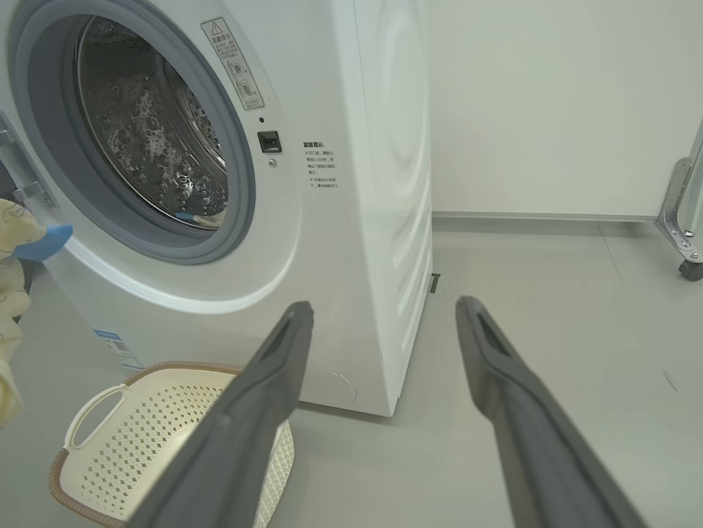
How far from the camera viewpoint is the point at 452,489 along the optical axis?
51.3 centimetres

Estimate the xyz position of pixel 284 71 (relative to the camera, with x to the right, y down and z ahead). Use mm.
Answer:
(-58, -169, 325)

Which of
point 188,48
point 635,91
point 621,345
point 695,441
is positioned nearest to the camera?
point 188,48

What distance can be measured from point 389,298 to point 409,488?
0.28 meters

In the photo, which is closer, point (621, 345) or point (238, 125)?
point (238, 125)

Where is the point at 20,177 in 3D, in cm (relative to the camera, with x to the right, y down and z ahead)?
(-46.4, -12.2, 53.7)

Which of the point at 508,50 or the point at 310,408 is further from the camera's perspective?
the point at 508,50

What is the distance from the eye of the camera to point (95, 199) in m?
0.55

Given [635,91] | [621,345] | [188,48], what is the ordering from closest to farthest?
[188,48] < [621,345] < [635,91]

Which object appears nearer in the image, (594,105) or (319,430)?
(319,430)

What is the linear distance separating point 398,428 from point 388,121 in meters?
0.48

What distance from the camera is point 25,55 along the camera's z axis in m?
0.43

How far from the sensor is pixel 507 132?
0.90 metres

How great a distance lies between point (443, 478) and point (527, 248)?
687mm

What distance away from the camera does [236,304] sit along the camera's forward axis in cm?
55.5

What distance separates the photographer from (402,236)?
550 millimetres

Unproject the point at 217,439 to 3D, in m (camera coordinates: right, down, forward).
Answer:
(-0.024, 0.032, 0.069)

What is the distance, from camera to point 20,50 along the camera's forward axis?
1.389 feet

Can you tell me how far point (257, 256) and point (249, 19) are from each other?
0.898ft

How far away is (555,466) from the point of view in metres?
0.06

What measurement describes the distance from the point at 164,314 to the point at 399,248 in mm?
401

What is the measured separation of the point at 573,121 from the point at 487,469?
0.81 meters

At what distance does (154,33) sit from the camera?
35.6cm
